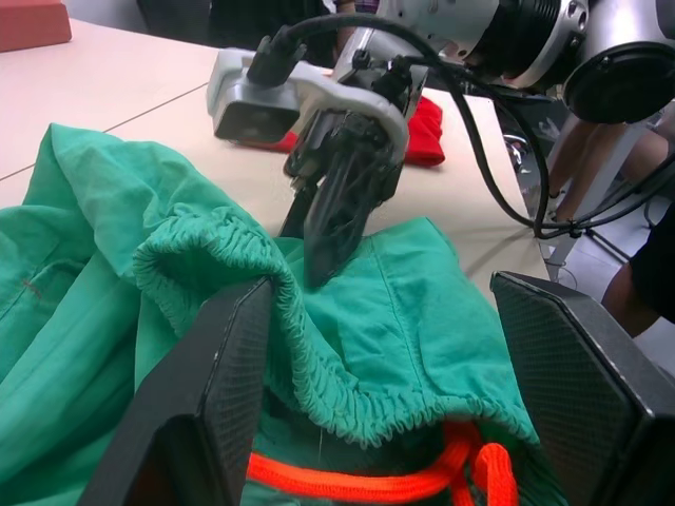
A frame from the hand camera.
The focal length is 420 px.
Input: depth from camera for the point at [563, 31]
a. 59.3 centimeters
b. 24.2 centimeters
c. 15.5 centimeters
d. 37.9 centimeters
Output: b. 24.2 centimeters
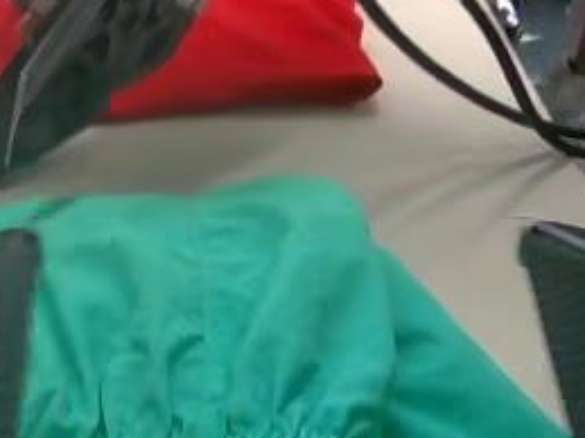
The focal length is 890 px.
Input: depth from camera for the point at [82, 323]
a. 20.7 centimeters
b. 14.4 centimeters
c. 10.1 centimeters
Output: a. 20.7 centimeters
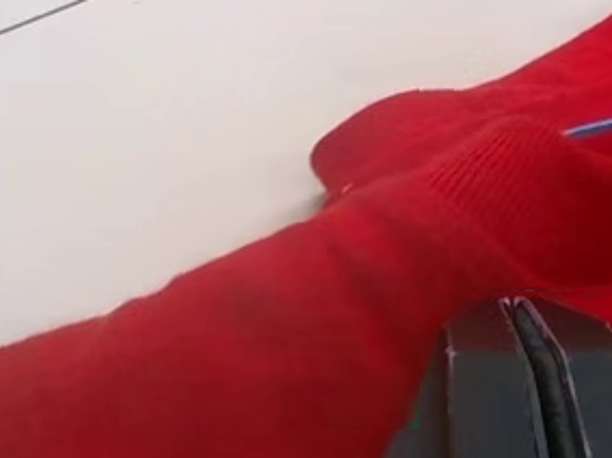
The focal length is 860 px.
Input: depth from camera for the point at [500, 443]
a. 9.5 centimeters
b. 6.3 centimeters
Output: b. 6.3 centimeters
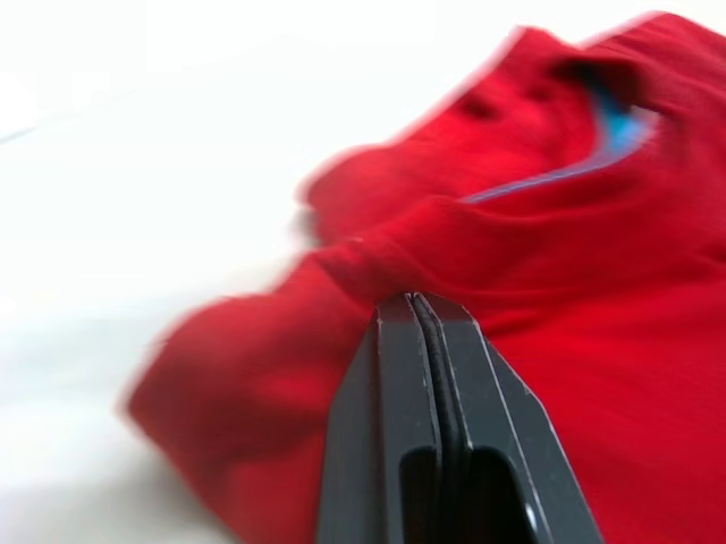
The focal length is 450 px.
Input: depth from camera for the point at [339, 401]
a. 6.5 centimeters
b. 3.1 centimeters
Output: a. 6.5 centimeters
